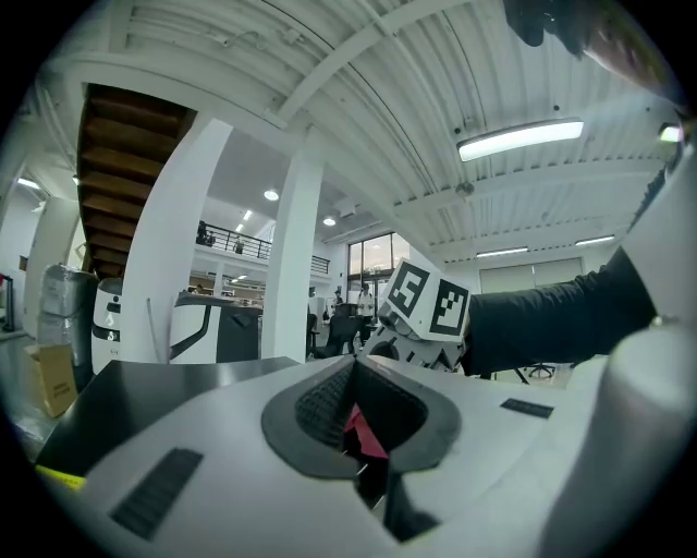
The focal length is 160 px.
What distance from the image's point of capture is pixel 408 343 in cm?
18.0

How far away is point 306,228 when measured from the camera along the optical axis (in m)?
1.107

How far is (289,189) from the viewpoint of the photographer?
1125 millimetres

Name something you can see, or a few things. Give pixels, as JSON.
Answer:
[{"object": "cloth", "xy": [365, 434]}]

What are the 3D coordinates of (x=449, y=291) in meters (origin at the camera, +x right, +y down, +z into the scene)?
(0.094, 0.016, 0.146)

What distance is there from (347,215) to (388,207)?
4.086 meters

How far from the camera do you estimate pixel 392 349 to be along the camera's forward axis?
19.5 cm

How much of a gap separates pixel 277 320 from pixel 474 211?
318.0 cm

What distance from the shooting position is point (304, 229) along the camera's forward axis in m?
1.094

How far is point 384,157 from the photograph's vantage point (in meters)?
1.566

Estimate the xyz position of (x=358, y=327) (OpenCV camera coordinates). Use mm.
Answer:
(91, 709, 2158)

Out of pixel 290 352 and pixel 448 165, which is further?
pixel 448 165

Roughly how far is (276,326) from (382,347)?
0.848m

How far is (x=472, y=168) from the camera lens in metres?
1.478

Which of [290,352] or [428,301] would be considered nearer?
[428,301]

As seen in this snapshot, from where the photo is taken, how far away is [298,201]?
107.4cm

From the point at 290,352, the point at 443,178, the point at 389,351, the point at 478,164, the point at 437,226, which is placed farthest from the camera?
the point at 437,226

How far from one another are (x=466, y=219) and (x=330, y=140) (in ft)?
8.657
